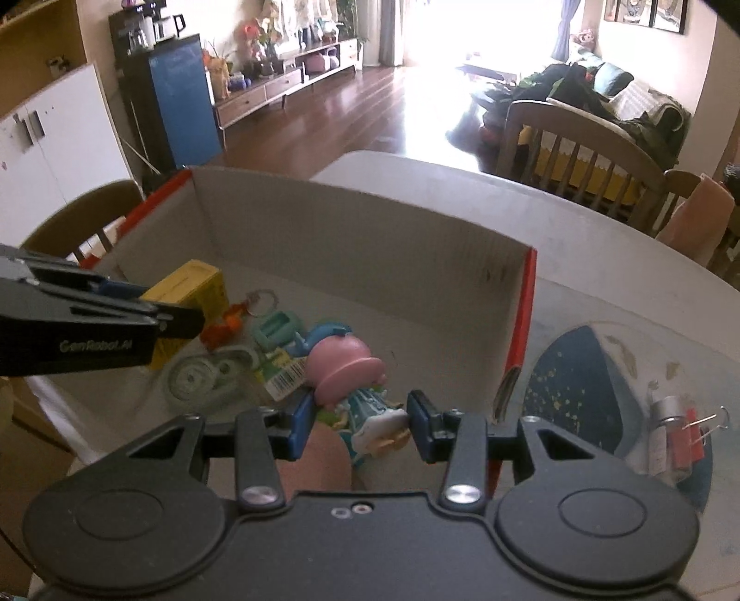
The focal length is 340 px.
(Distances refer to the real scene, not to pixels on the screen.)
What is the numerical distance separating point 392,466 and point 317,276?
0.160 metres

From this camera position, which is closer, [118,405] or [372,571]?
[372,571]

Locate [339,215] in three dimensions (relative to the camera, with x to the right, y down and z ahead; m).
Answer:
(-0.017, -0.066, 0.220)

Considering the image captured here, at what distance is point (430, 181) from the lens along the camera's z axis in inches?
15.59

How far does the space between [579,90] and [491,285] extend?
1.511 meters

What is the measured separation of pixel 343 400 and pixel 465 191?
13.33 inches

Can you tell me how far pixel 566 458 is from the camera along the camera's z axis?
6.9 cm

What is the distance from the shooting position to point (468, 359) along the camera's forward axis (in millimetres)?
243

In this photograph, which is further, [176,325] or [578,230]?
[578,230]

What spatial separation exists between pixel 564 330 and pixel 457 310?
0.358ft

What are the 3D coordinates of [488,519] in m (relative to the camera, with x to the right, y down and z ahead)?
(0.022, 0.037, 0.050)

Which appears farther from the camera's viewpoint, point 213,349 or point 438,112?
point 438,112

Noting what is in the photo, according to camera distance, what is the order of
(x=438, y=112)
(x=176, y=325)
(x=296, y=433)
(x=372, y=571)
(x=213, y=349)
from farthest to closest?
(x=438, y=112) → (x=213, y=349) → (x=176, y=325) → (x=296, y=433) → (x=372, y=571)

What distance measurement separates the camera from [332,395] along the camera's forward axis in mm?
124

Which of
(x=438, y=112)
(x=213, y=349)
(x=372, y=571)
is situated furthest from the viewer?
(x=438, y=112)

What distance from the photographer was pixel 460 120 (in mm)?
1899

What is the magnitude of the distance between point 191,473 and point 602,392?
28.6 cm

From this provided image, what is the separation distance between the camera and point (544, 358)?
9.59 inches

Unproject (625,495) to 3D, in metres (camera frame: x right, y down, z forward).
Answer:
(0.051, 0.036, 0.045)

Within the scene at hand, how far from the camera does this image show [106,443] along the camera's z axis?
207mm

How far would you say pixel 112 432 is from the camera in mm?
212

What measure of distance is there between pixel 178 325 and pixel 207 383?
7.6 cm

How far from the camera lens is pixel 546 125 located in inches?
23.63
